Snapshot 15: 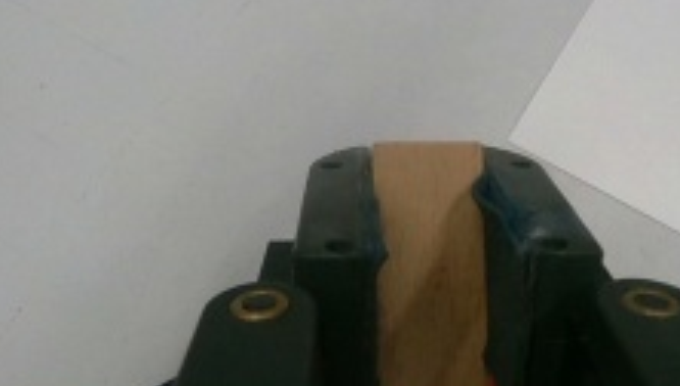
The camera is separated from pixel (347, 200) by 94mm.
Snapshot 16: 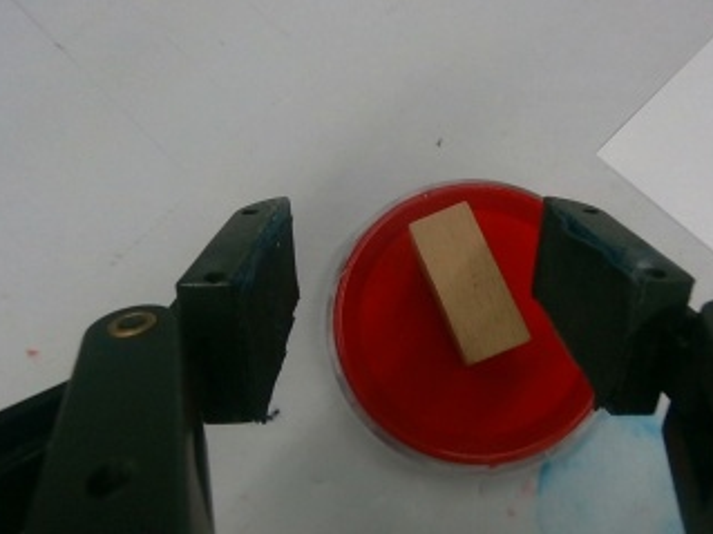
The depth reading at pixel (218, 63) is 177mm.
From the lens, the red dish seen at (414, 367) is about 129mm away.
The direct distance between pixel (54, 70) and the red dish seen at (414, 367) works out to 172mm.
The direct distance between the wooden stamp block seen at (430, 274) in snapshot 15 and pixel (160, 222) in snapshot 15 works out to 102mm.
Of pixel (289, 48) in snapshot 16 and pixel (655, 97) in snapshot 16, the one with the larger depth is pixel (289, 48) in snapshot 16.
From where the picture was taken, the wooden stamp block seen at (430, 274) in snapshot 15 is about 99mm away.
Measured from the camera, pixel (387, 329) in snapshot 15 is 98mm away.
